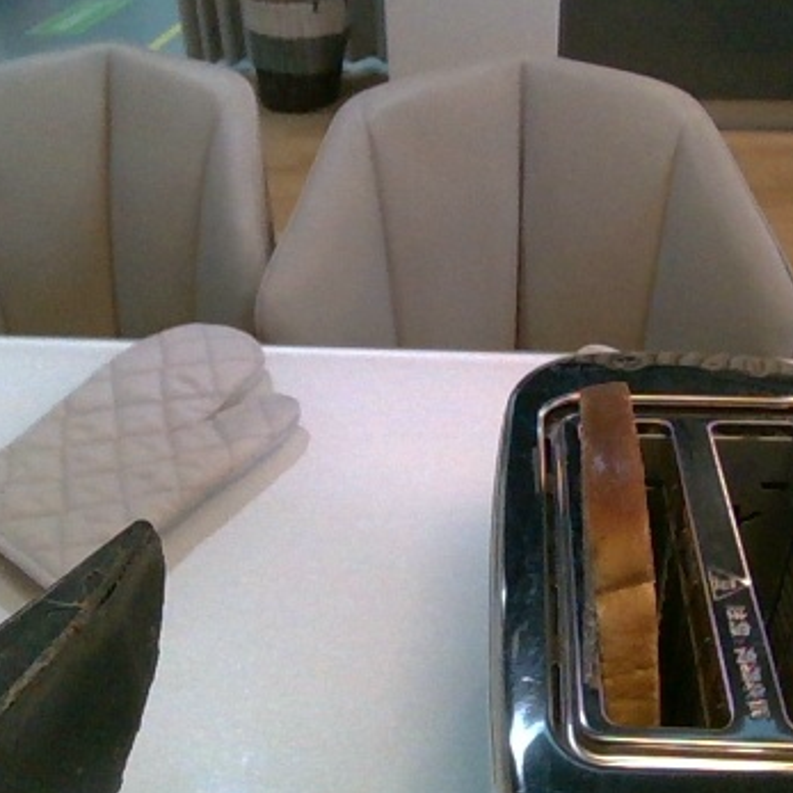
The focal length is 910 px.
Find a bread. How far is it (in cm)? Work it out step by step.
Pixel: (615, 506)
Edge pixels: (588, 557), (652, 552)
Size in the image = sqrt((652 - 588)^2 + (557 - 552)^2) = 64 px
True size: about 2.0 cm
Depth = focal length * true size / size in the image = 910 * 2.0 / 64 = 28.4 cm
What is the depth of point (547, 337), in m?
0.924
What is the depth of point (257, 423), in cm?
64.4
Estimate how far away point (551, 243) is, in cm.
89.8
